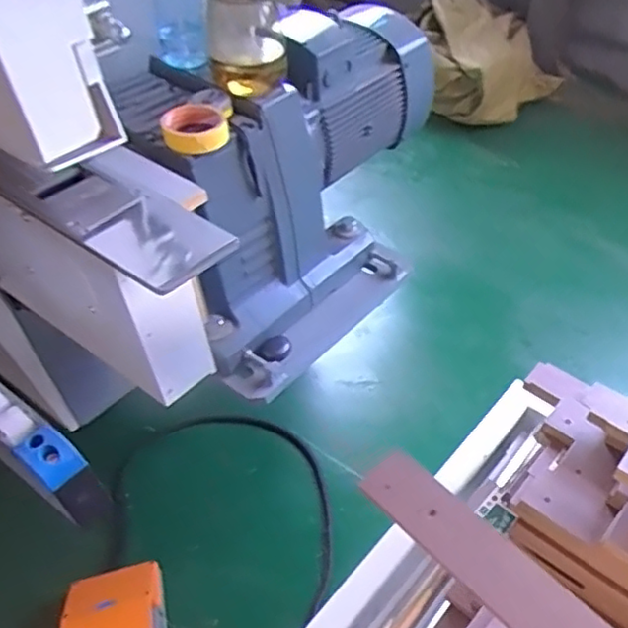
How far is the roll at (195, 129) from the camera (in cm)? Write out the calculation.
Edge pixels: (160, 129), (229, 130)
True size: about 10.1 cm
Apparent size = sqrt((229 - 160)^2 + (130 - 129)^2) = 69 px
Focal length: about 630 px
Depth = focal length * true size / apparent size = 630 * 10.1 / 69 = 92.2 cm
